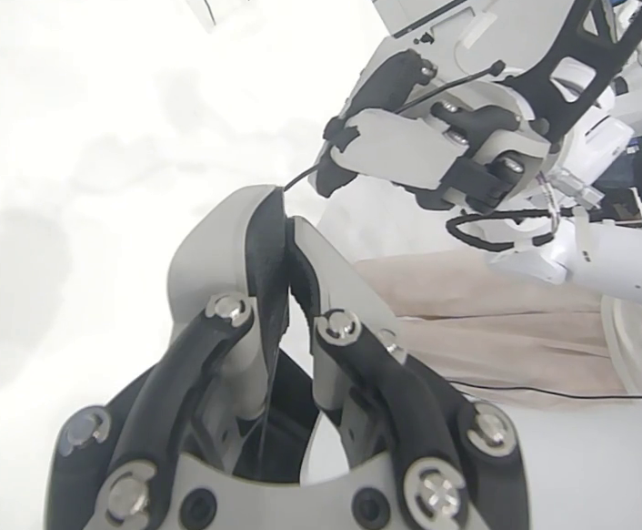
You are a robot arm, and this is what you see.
[request] How far back from the lens is the point at (115, 3)? Use cm. Reply in plain English.
[reply] 30.4 centimeters from the camera.
[request] Give the depth of the point at (351, 219) relative to the camera. Use cm. Reply in plain English.
[reply] 159.2 centimeters, roughly.
[request] Determine whether the point at (466, 451) or the point at (295, 124) is closer to the camera. Reply in plain English.
[reply] I'd say the point at (466, 451).
[request] What's the straight distance from the point at (295, 124) over to the point at (115, 3)? Use cm. Reply in plain English.
[reply] Around 21.6 centimeters, point to point.
[request] Which is at less depth: the point at (494, 426) or the point at (207, 257)? Reply in plain English.
[reply] Should be the point at (494, 426).
[request] What's the distance from my viewpoint to the point at (266, 70)? Use cm. Reply in plain English.
[reply] Roughly 43.0 centimeters from the viewpoint.
[request] Give me the direct distance from the point at (494, 426) to the point at (207, 257). Use cm. Reply in plain English.
[reply] About 7.0 centimeters, straight-line.
